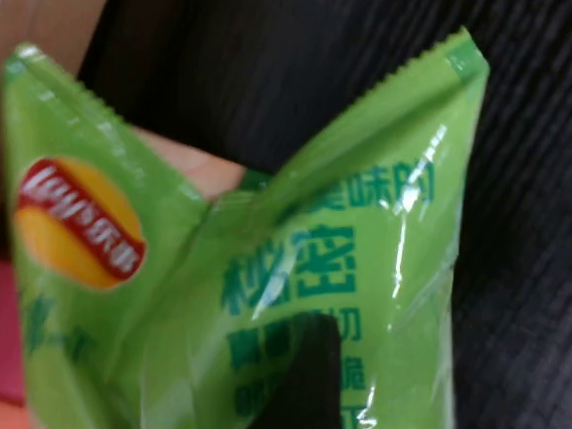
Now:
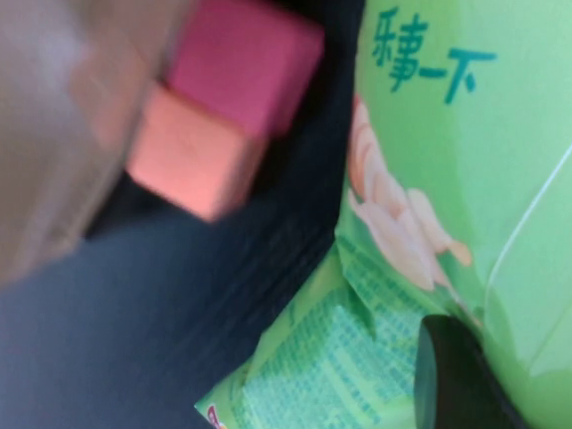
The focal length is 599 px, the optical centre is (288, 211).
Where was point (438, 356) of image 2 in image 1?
on the gripper
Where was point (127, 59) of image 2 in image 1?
out of view
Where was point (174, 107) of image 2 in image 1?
out of view
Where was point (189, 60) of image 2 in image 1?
out of view
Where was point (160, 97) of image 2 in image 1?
out of view
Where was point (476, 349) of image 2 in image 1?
on the gripper
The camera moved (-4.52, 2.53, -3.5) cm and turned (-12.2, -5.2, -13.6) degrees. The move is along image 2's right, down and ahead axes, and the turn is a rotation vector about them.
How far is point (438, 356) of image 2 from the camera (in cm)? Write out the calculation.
Match in image 1: it moves with the camera, so can't triangulate
Depth by eye ≈ 9.3 cm
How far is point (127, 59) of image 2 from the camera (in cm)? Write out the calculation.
Match in image 1: out of view, so can't triangulate
Depth by eye ≈ 19.0 cm
